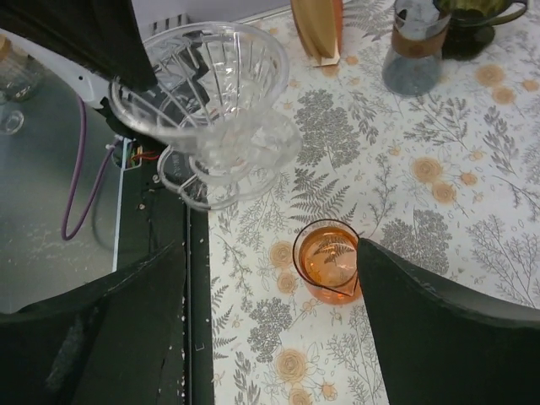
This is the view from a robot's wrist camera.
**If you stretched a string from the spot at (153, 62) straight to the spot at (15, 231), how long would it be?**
59.6 centimeters

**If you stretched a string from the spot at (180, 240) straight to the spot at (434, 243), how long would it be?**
37.1 centimeters

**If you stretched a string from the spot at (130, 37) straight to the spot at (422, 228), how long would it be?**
40.1 centimeters

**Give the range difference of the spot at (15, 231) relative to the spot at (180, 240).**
9.3 centimeters

